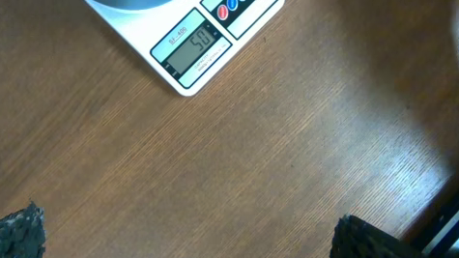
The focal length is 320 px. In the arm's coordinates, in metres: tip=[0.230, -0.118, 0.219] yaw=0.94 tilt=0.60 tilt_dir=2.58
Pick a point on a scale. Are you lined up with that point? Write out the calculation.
Scale: at (187, 35)
Spot straight below the gripper: (203, 183)
Error right in the image ≈ -0.017 m
Error up in the image ≈ 0.150 m
Image right, in the arm's axes = (cos(yaw), sin(yaw)) = (cos(0.94), sin(0.94)) = (0.590, 0.808)
Image up, in the arm's axes = (-sin(yaw), cos(yaw)) = (-0.808, 0.590)
Move = error right × image right + error up × image up = -0.017 × (0.590, 0.808) + 0.150 × (-0.808, 0.590) = (-0.131, 0.075) m
New position = tip + move = (0.230, -0.118) + (-0.131, 0.075) = (0.099, -0.043) m
Distance to move = √((-0.131)² + 0.075²) = 0.151 m
Lined up (within 0.02 m)? 0.151 ≥ 0.02, so no
